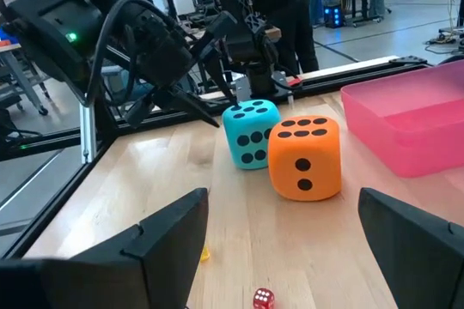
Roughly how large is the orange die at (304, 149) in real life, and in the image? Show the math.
Actual span ≈ 10.2 cm
Opposite edges: (304, 116), (304, 200)
Span in the image = 200 - 116 = 84 px
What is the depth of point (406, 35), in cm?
399.9
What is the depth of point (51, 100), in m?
3.95
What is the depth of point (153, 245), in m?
0.06
